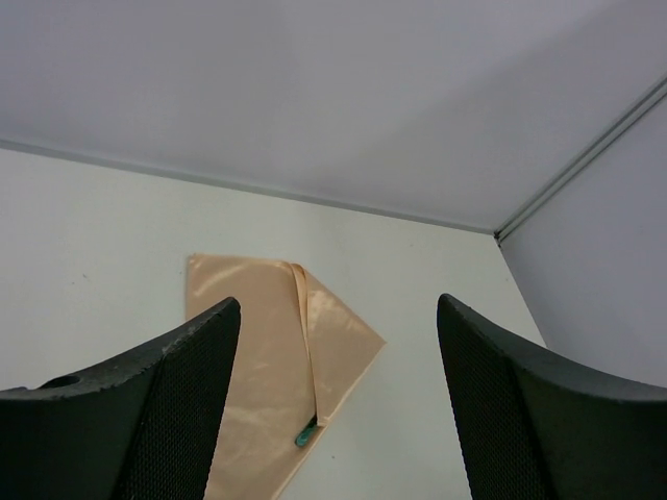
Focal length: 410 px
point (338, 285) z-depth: 0.758 m.
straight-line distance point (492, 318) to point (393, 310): 0.256 m.
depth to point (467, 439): 0.116 m.
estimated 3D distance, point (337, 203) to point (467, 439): 0.812 m.
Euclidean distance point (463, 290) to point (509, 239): 0.314 m.
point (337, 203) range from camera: 0.911 m.
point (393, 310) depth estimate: 0.777 m.
